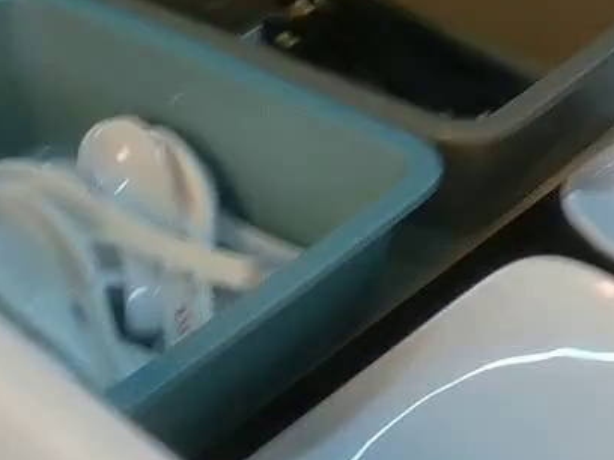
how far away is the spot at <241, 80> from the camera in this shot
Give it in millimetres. 672
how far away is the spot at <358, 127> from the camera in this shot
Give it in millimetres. 631
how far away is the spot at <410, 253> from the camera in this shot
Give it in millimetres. 651
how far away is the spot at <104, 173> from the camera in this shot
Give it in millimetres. 689
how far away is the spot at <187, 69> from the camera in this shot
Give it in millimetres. 696
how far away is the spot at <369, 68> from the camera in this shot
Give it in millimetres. 814
